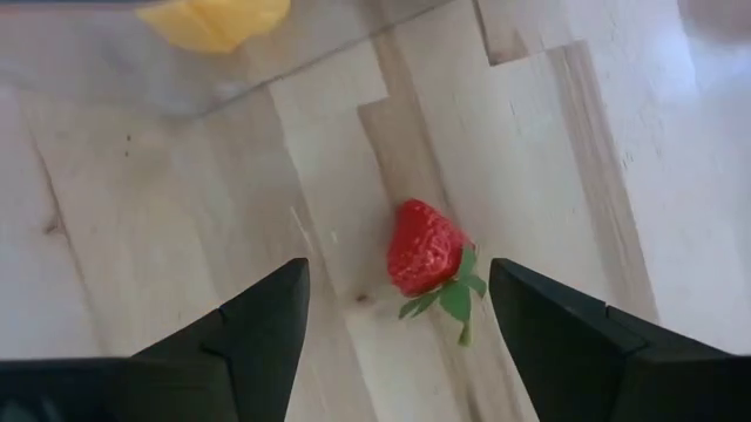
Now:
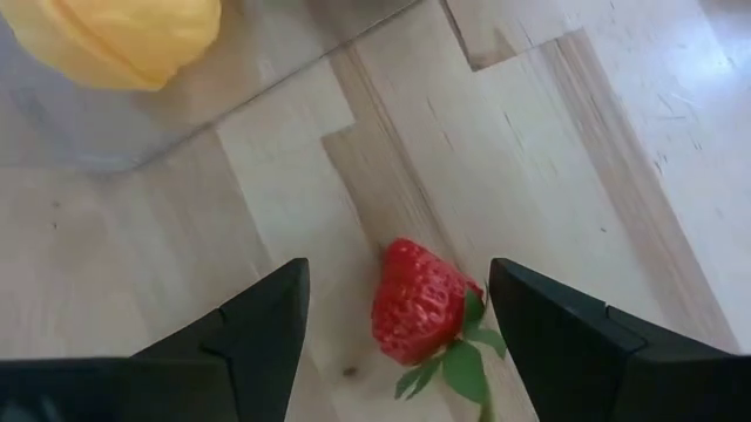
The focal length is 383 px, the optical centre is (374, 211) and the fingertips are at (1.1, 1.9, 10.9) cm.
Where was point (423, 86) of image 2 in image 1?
[447, 73]
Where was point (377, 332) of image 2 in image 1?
[392, 268]
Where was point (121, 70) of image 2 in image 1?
[212, 38]
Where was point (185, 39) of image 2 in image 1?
[265, 19]
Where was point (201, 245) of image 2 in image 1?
[250, 186]
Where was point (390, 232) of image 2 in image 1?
[405, 191]
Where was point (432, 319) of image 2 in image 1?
[437, 262]
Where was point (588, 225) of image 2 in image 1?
[562, 206]
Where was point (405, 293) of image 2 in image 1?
[418, 241]
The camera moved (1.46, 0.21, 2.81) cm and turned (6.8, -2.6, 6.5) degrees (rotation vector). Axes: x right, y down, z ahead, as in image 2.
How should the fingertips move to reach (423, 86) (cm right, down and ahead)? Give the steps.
Match in image 1: (447, 73)
Lens distortion: small
Corrected for the turn = (447, 73) rotated by (-6.8, 2.6, -6.5) degrees = (449, 113)
Disparity in y = 113 - 86 = 27 px
Pixels from centre = 113 - 211 = -98 px
Depth = (focal length · move down - pixels from centre · move ahead) / disparity = (383 · 0.21 - (-98) · 2.81) / 27 = (80.43 - (-275.38)) / 27 = 355.81 / 27 = 13.2 cm
Right of the camera = (x - centre x) · depth / focal length = (423 - 374) · 13.2 / 383 = 1.7 cm
Down from the camera = (y - centre y) · depth / focal length = (86 - 211) · 13.2 / 383 = -4.3 cm
From the fingertips = (right, down, depth) - fingertips = (1.7, -4.3, 13.2) - (1.1, 1.9, 10.9) = (0.6, -6.2, 2.3) cm
Is that point where the fingertips would close? no
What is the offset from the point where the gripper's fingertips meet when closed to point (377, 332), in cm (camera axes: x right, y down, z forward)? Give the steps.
Match in image 1: (392, 268)
Lens distortion: small
Corrected for the turn = (392, 268) rotated by (-6.8, 2.6, -6.5) degrees = (419, 312)
Disparity in x = 419 - 377 = 42 px
Pixels from centre = 419 - 374 = 45 px
Depth = (focal length · move right - pixels from centre · move ahead) / disparity = (383 · 1.46 - 45 · 2.81) / 42 = (559.18 - 126.45) / 42 = 432.73 / 42 = 10.3 cm
Right of the camera = (x - centre x) · depth / focal length = (377 - 374) · 10.3 / 383 = 0.1 cm
Down from the camera = (y - centre y) · depth / focal length = (332 - 211) · 10.3 / 383 = 3.3 cm
From the fingertips = (right, down, depth) - fingertips = (0.1, 3.3, 10.3) - (1.1, 1.9, 10.9) = (-1.0, 1.4, -0.6) cm
Is that point where the fingertips would close? maybe
